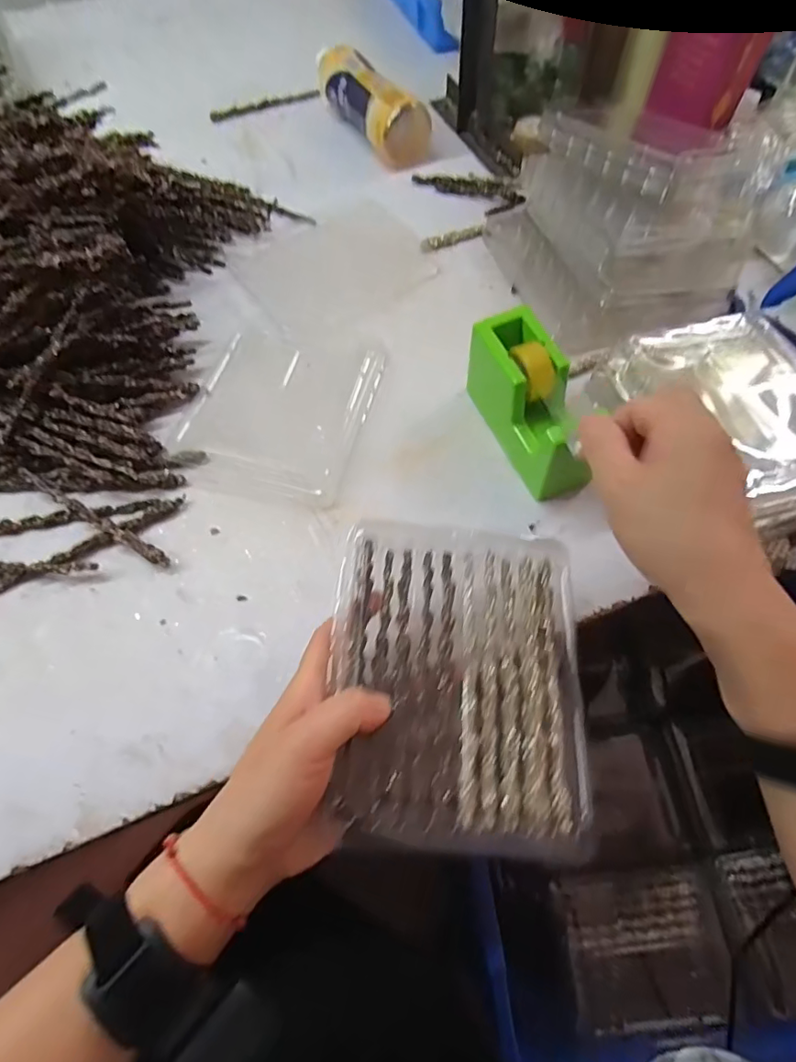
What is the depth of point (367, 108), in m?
0.62
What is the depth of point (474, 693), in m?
0.30
